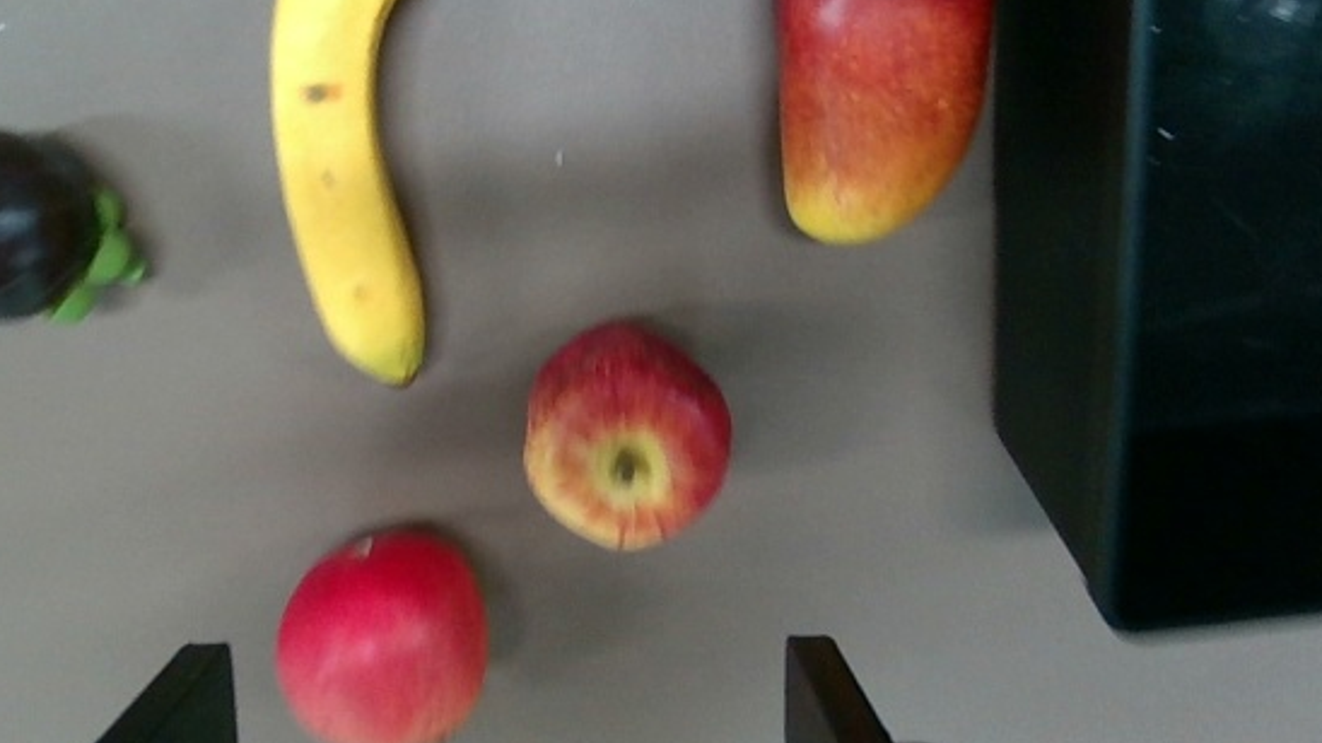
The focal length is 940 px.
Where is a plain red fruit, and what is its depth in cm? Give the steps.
Pixel: (379, 640)
Endpoints: (276, 644), (488, 644)
Apparent size = 488 - 276 = 212 px
Actual size: about 7.6 cm
Distance = focal length * actual size / apparent size = 940 * 7.6 / 212 = 33.7 cm
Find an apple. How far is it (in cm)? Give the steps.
Pixel: (628, 437)
Endpoints: (547, 362), (700, 515)
Apparent size = sqrt((700 - 547)^2 + (515 - 362)^2) = 216 px
Actual size: about 7.1 cm
Distance = focal length * actual size / apparent size = 940 * 7.1 / 216 = 30.9 cm
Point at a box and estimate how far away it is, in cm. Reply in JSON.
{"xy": [1183, 201], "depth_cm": 32.7}
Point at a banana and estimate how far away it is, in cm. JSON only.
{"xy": [346, 80], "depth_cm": 28.3}
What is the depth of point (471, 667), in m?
0.340
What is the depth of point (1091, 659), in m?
0.391
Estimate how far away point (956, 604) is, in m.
0.382
